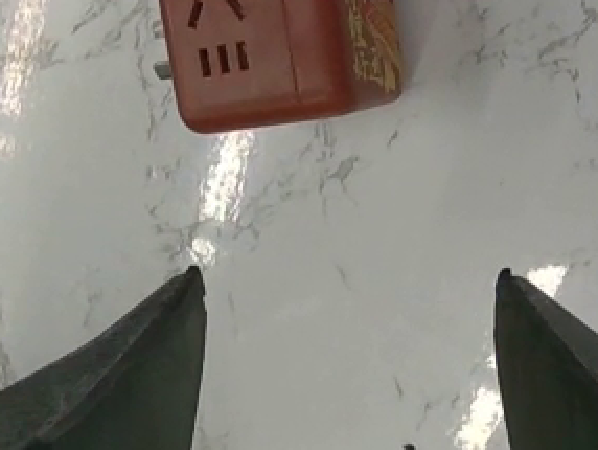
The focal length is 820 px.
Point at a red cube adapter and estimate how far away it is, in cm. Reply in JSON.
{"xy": [281, 26], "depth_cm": 23.3}
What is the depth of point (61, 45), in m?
0.33
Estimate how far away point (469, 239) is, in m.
0.28
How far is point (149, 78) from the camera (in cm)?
31.9
